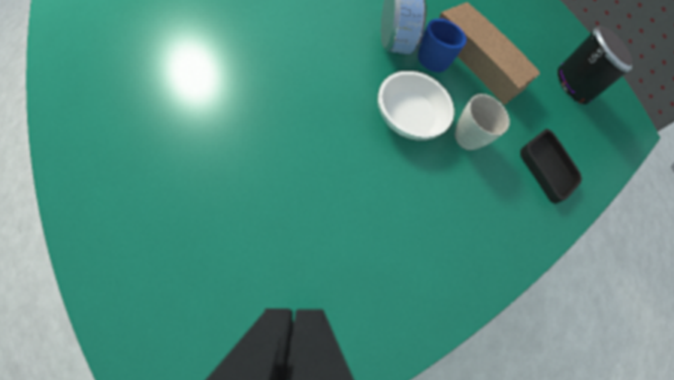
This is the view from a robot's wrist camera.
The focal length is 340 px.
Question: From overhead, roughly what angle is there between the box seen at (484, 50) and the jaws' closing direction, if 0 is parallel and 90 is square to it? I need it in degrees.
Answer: 52°

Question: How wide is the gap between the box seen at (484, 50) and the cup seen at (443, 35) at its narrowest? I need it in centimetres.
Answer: 1.2 cm

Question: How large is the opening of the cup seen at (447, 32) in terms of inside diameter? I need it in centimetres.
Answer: 4.1 cm

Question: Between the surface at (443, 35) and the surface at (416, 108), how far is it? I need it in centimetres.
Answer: 11.4 cm

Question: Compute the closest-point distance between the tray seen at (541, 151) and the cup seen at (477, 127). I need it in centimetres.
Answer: 5.3 cm

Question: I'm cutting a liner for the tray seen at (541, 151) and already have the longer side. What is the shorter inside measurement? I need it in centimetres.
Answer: 5.6 cm

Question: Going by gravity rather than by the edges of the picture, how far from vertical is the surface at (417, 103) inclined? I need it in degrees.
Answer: 89°

